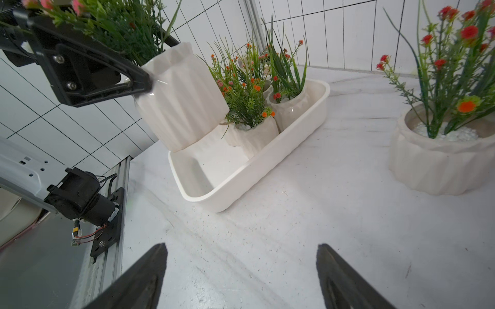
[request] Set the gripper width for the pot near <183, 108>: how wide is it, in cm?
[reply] Approx. 8.2 centimeters.
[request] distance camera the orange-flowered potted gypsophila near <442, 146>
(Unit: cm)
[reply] Approx. 17.9 centimeters.
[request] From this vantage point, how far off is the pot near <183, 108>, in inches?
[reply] Approx. 6.8 inches.
